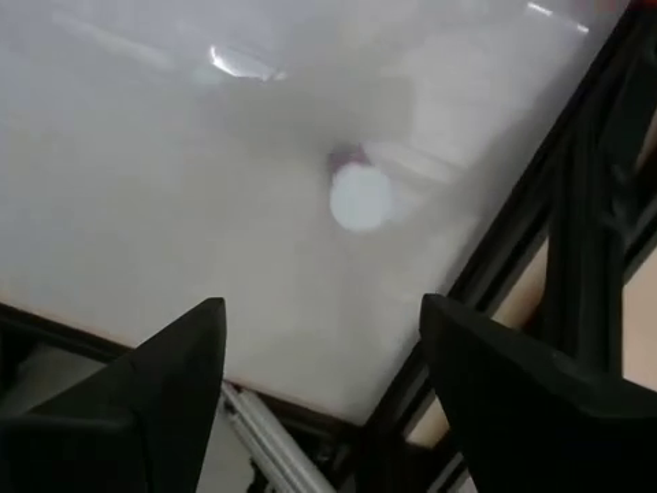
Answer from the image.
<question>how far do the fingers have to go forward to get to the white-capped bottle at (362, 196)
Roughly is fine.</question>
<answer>78 mm</answer>
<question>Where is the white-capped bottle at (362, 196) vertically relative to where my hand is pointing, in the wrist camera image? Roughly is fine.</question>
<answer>11 mm up</answer>
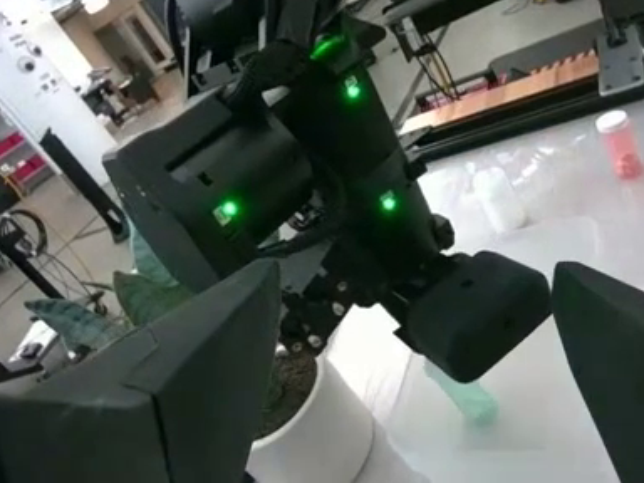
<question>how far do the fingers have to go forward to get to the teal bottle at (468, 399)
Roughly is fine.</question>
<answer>195 mm</answer>
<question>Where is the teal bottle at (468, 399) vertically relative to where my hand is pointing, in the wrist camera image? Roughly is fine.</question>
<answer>201 mm down</answer>
